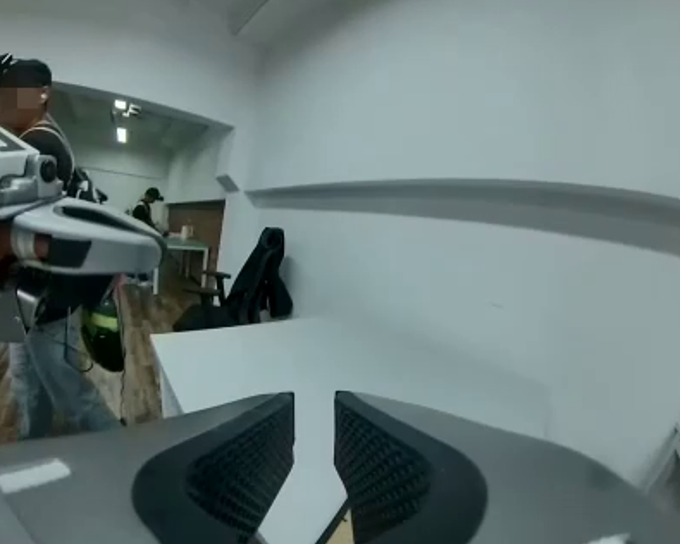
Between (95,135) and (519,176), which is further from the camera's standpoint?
(95,135)

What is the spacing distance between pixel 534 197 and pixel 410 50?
1.015 m

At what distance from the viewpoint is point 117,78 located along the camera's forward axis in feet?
4.708

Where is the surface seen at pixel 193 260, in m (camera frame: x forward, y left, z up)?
(3.865, 2.404, 0.181)

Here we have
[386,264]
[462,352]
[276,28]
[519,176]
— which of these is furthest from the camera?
[276,28]

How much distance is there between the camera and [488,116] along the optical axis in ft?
3.001

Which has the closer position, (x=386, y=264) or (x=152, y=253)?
(x=152, y=253)

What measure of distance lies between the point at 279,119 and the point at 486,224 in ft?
6.268

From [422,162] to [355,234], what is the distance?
2.079 ft

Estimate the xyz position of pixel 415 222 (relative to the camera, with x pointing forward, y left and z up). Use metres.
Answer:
(1.335, -0.402, 0.258)

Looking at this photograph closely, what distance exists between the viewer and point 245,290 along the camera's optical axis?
5.733 ft

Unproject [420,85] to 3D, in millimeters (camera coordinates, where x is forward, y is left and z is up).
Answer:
(1125, -426, 945)

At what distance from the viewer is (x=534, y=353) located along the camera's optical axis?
0.915 m

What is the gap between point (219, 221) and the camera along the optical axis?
11.155 ft

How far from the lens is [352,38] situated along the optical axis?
57.13 inches

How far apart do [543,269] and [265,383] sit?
3.594 ft

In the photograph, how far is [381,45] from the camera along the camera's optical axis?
1281 mm

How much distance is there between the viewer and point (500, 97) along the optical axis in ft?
2.853

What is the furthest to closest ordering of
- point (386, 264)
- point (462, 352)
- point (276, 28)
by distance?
1. point (276, 28)
2. point (386, 264)
3. point (462, 352)

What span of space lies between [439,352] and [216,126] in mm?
2829

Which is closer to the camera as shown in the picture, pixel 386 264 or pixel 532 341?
pixel 532 341

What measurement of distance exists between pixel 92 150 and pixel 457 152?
24.377 feet

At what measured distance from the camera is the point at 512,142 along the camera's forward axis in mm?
857
